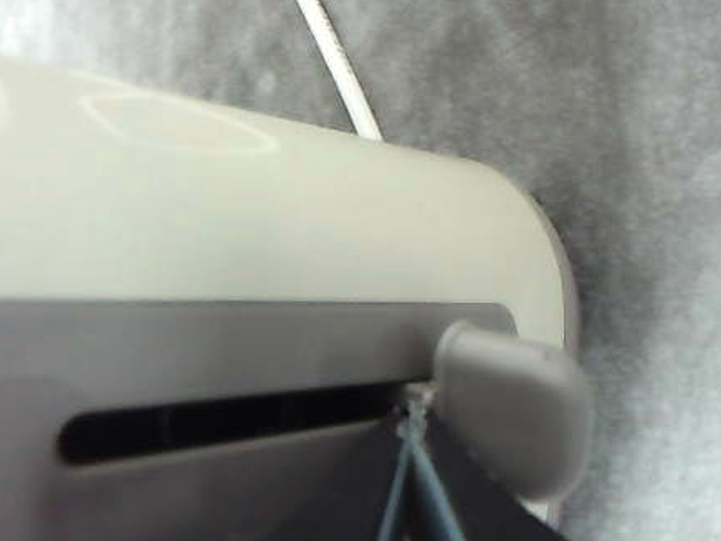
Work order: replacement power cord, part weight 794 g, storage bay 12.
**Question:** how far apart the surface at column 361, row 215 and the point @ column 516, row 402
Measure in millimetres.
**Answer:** Estimated: 41mm.

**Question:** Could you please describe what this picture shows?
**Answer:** A close-up shows a pale, rounded device with a grey panel, a long dark slot and a grey knob or lever at the slot's right end, with blue-grey gripper tips reaching in from the bottom and a white cord behind it.

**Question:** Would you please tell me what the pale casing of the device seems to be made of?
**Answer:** It seems to be made of smooth, slightly glossy plastic.

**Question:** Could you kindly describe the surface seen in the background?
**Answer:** It is a mottled grey and whitish surface.

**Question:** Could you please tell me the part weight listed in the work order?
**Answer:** The listed part weight is 794 g.

